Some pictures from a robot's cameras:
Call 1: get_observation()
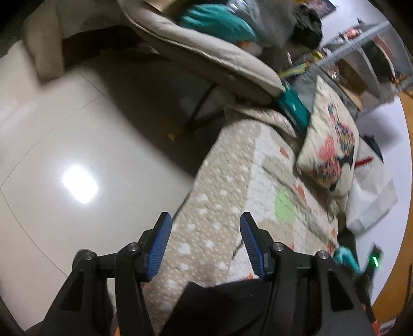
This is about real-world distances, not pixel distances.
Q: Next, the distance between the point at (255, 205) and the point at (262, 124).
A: around 25.4 centimeters
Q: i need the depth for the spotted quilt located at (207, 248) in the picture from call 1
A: around 20.7 centimeters
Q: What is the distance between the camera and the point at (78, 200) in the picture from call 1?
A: around 36.5 centimeters
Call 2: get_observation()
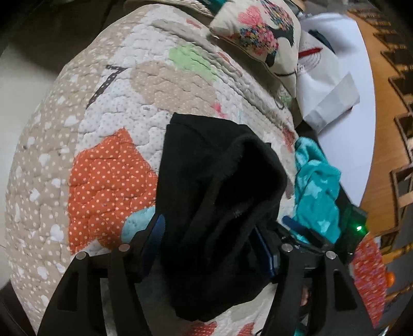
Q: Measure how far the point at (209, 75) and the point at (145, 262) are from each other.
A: around 25.9 centimeters
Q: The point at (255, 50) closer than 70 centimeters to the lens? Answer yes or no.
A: yes
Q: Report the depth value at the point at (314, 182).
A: around 37.7 centimeters
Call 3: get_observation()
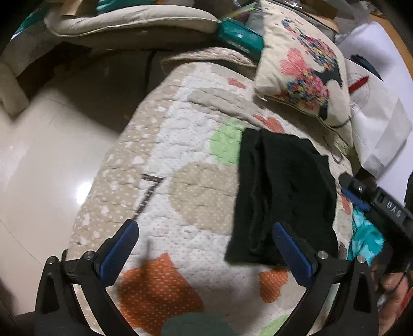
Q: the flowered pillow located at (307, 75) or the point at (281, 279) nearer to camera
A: the point at (281, 279)
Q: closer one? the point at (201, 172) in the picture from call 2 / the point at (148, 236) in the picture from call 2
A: the point at (148, 236) in the picture from call 2
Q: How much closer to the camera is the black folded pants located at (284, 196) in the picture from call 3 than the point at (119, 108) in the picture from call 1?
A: 40.8 centimeters
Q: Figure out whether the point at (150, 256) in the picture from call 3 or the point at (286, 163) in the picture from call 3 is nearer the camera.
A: the point at (150, 256) in the picture from call 3
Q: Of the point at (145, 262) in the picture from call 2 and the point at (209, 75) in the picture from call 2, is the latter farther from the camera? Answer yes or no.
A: yes
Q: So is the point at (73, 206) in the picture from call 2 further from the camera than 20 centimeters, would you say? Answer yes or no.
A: no
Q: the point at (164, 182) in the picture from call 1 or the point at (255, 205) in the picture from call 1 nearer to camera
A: the point at (255, 205) in the picture from call 1
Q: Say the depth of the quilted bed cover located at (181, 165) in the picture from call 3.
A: around 17.8 centimeters
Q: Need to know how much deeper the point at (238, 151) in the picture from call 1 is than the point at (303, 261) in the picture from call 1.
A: around 26.3 centimeters
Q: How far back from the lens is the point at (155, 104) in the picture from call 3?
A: around 22.4 centimeters
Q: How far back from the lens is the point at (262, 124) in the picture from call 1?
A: around 41.1 centimeters
